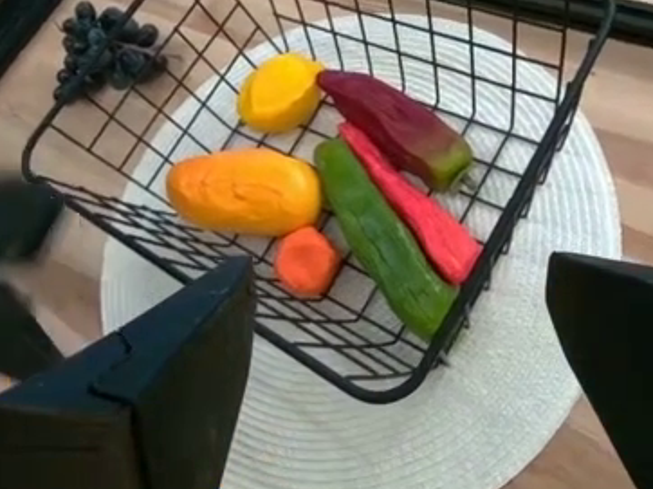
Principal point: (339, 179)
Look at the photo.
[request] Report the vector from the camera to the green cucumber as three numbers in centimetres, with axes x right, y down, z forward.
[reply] (1.5, 3.4, 35.3)
